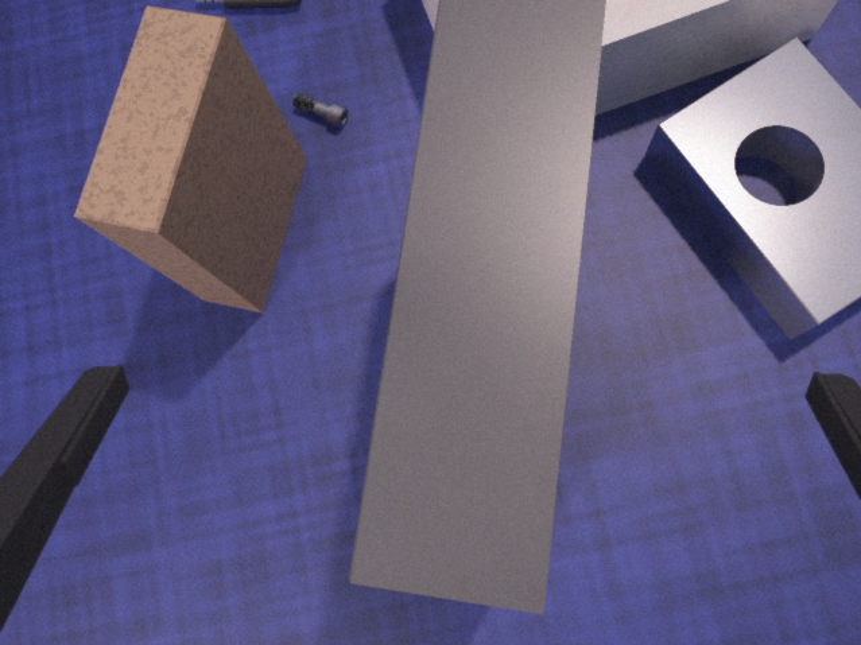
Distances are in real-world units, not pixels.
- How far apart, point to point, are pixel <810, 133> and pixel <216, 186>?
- 21.2cm.
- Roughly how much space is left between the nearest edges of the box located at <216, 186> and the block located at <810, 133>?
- 14.1cm.
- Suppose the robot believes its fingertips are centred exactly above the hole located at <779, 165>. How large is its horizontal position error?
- 14.8cm.
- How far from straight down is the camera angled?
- 14°.
